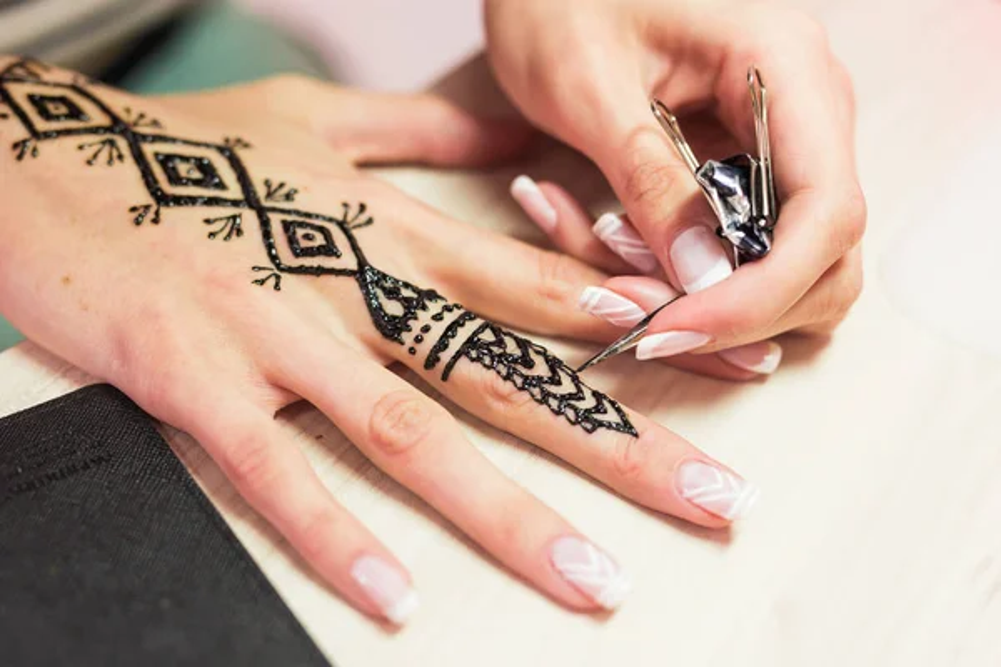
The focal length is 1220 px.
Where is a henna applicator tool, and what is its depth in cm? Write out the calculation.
Pixel: (724, 197)
Opposite edges: (581, 371), (761, 80)
Size in pixels = sqrt((761 - 581)^2 + (371 - 80)^2) = 342 px
True size: about 6.3 cm
Depth = focal length * true size / size in pixels = 1220 * 6.3 / 342 = 22.5 cm
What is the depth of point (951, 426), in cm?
23.0
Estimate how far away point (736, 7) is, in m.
0.257
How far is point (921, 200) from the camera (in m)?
0.270
